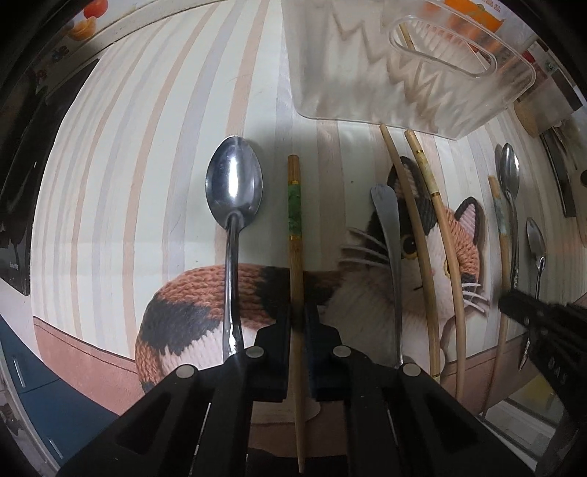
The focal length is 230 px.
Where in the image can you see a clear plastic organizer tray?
(367, 73)

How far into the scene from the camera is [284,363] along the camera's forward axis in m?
0.072

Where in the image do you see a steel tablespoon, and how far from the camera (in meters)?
(235, 190), 0.120 meters

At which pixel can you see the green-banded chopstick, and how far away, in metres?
[295,257], 0.129 metres

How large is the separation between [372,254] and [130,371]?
20.2 centimetres

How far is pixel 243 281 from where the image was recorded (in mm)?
130

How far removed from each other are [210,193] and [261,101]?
85 millimetres

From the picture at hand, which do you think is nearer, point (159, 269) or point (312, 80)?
point (312, 80)

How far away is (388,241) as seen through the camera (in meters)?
0.132

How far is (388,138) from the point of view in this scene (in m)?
0.139

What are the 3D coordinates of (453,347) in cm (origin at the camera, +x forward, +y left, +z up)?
(12.6, -11.8, -7.4)

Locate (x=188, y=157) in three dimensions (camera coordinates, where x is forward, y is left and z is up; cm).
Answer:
(13.9, 7.6, 6.5)

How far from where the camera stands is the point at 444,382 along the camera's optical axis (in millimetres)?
123

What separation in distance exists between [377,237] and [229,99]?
0.493 feet

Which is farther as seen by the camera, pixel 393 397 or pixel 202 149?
pixel 202 149

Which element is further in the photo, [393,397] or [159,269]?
[159,269]

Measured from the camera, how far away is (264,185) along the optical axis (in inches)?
5.37

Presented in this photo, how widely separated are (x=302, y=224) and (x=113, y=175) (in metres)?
0.166

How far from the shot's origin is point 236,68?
0.148 meters

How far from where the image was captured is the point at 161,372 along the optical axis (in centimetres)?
12.4
